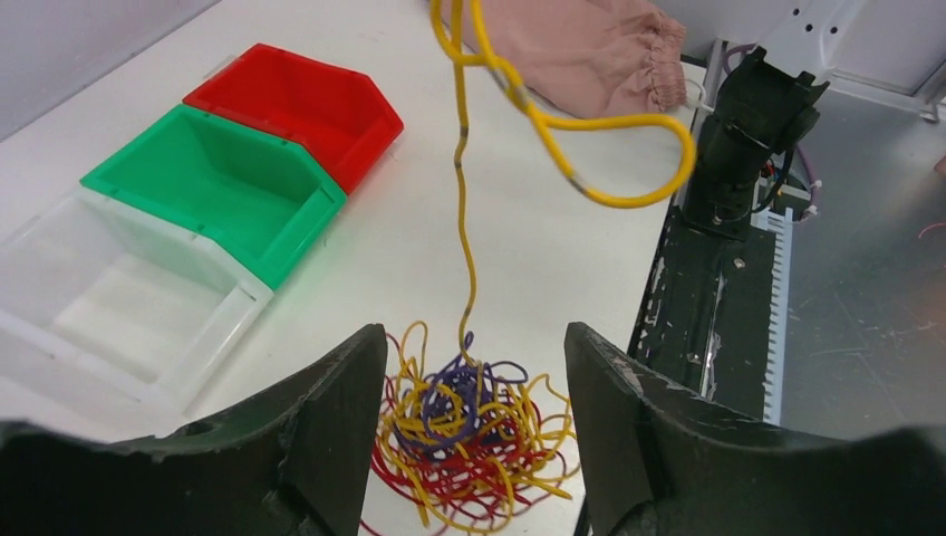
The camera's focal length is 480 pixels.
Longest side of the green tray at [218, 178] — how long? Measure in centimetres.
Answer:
My estimate is 18.7 centimetres.
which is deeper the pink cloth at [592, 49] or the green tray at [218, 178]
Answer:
The pink cloth.
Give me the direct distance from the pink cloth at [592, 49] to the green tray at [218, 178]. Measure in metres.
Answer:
It's about 0.483 metres.
